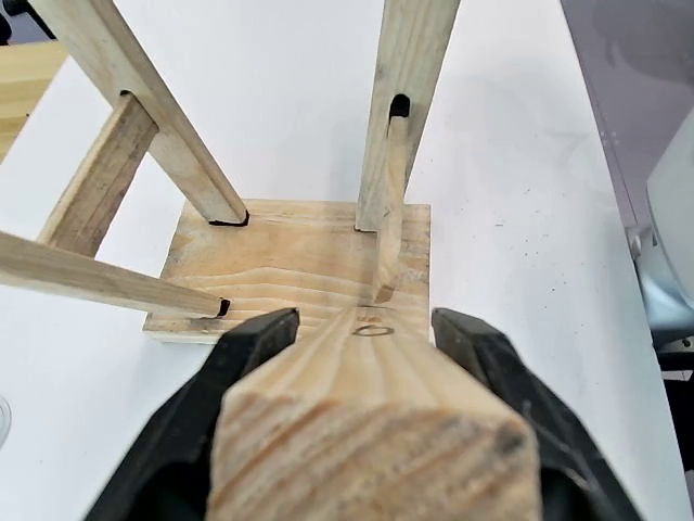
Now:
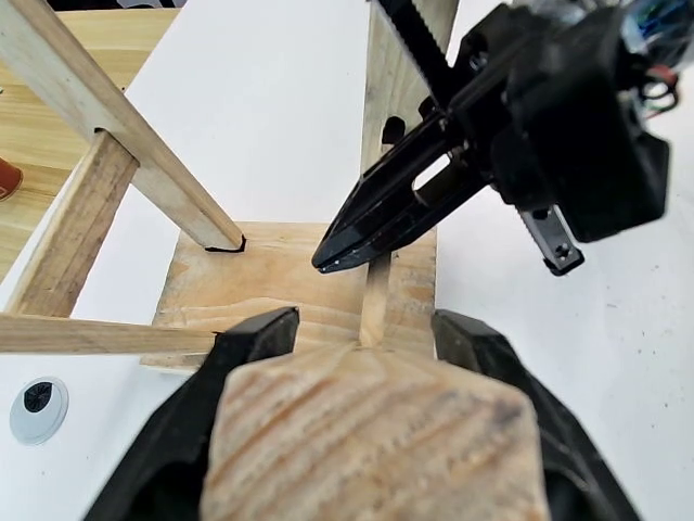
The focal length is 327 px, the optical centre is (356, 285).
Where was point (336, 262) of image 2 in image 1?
moved
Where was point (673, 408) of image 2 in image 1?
[565, 287]
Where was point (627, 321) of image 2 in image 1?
[515, 230]
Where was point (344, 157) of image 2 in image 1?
[264, 146]
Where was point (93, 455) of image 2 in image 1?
[69, 449]
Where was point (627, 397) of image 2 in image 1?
[526, 287]
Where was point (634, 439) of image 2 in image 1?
[539, 316]
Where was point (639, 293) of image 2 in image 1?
[521, 207]
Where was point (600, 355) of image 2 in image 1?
[499, 260]
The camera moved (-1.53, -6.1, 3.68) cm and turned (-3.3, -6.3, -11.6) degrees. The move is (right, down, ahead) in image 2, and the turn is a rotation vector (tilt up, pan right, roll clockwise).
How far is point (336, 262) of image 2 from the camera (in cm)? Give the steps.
Same point in image 1: it moved, so can't triangulate
Estimated depth ≈ 16.3 cm
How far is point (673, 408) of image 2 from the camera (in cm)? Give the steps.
Same point in image 1: (565, 287)
Lens distortion: small
Corrected for the turn = (565, 287) rotated by (3.3, 6.3, 11.6) degrees = (616, 317)
Parallax in y = 317 − 408 = -91 px
Pixels from centre = 317 − 285 = 32 px
Depth = (focal length × move down − pixels from centre × move ahead) / parallax = (327 × (-6.1) − 32 × 3.68) / (-91) = (-1994.7 − 117.76) / (-91) = -2112.46 / (-91) = 23.2 cm
